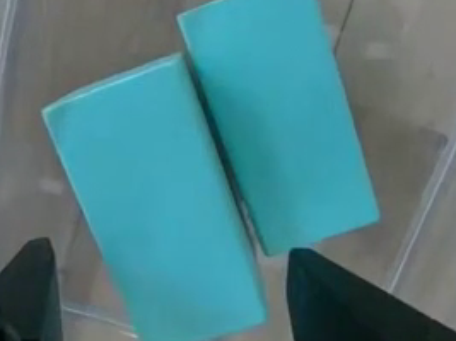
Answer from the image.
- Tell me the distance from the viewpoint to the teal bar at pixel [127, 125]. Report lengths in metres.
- 0.106 m
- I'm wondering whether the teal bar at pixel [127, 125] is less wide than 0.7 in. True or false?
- False
